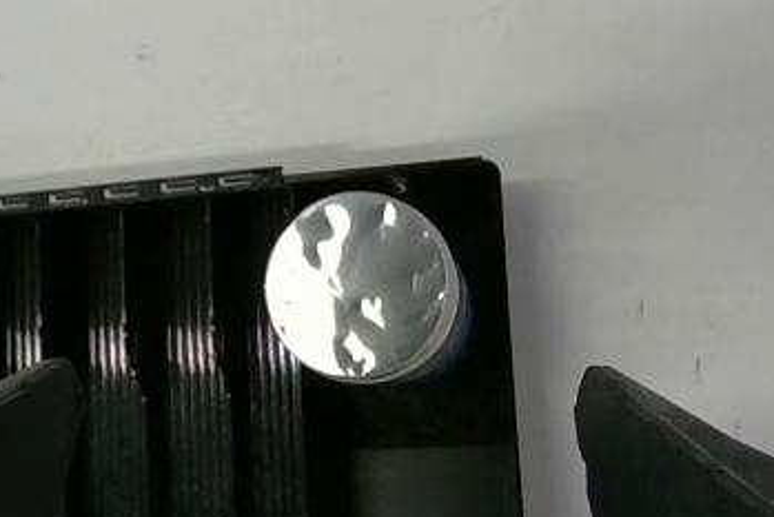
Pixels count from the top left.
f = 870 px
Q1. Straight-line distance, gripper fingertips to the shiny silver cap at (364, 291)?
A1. ~0.113 m

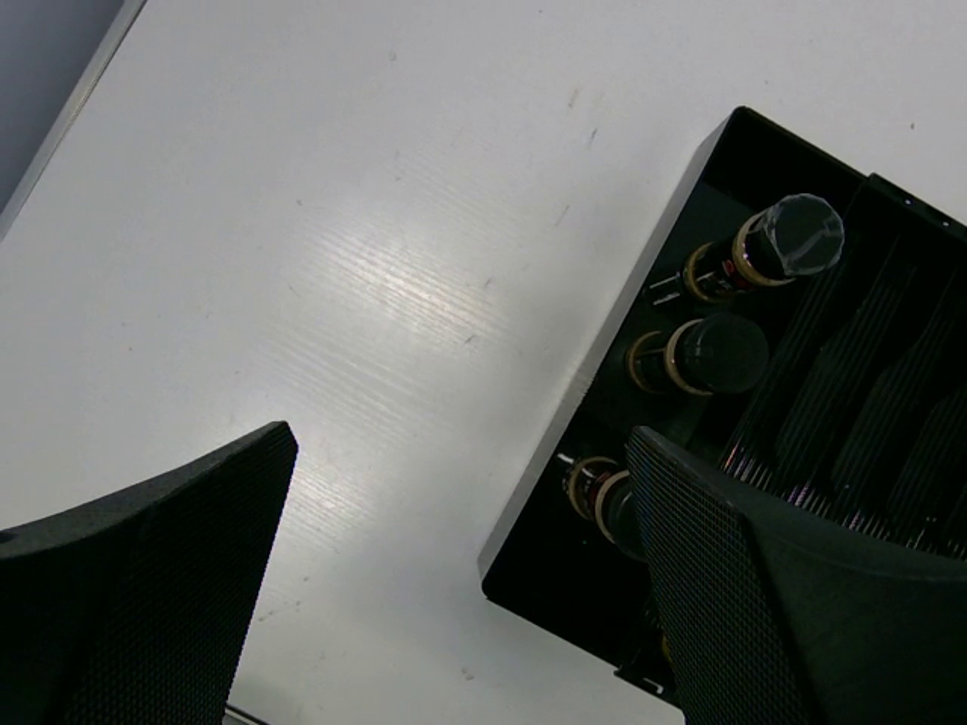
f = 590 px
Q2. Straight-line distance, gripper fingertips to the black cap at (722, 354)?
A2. ~0.179 m

